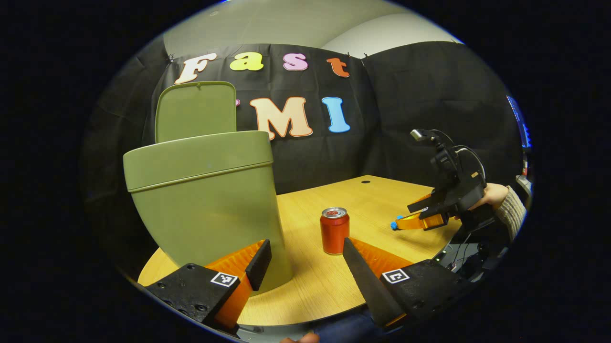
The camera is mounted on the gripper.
How far does the green garbage bin near (205, 200) lie from the point of view of this shot? (Unit: cm) Return JSON. -> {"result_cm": 12.9}
Estimate depth: the can near (335, 230). (Unit: cm) Return JSON. -> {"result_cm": 25.9}
What is the depth value of the spot at (377, 145)? (Unit: cm) Return JSON. -> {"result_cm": 94.8}
depth from camera for the spot at (193, 236)
(Unit: cm) Return JSON. -> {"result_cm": 12.0}
Is the spot at (322, 274) further away from the camera than the spot at (254, 181)? Return JSON. -> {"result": true}
